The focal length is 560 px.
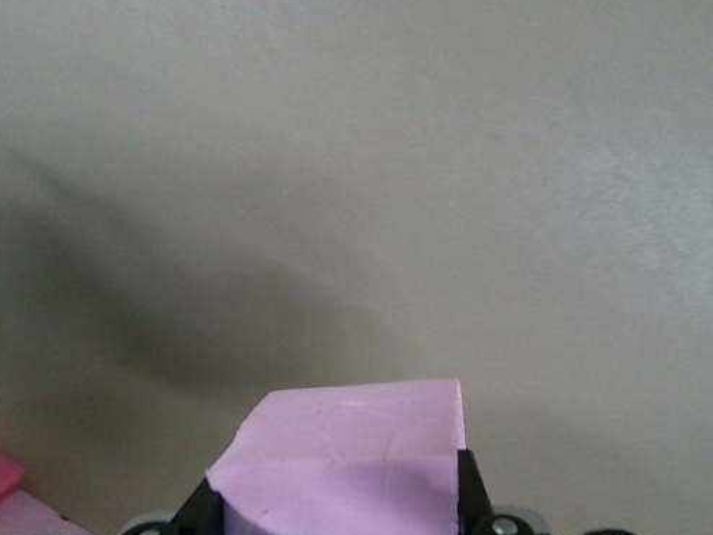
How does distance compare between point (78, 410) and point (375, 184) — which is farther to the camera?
point (78, 410)

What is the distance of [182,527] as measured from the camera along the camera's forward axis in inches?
4.64

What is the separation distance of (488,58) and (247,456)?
0.719 feet

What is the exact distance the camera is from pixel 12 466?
0.335 m

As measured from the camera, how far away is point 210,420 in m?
0.315

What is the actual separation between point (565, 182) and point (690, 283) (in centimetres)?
8.1

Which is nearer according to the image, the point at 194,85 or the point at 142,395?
the point at 194,85

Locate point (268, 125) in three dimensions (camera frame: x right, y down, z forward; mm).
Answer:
(-44, -72, 286)

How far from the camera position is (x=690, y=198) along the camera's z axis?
0.264 metres

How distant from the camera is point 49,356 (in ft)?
1.060

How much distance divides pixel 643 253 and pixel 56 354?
1.062ft

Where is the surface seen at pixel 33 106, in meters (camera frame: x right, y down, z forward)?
(-0.172, -0.086, 0.302)

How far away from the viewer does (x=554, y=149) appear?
269 millimetres

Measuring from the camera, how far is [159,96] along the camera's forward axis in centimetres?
29.2

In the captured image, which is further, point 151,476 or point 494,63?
point 151,476

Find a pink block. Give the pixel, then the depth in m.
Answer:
[347, 491], 0.124 m

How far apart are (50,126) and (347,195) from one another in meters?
0.164

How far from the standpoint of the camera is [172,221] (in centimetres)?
30.1
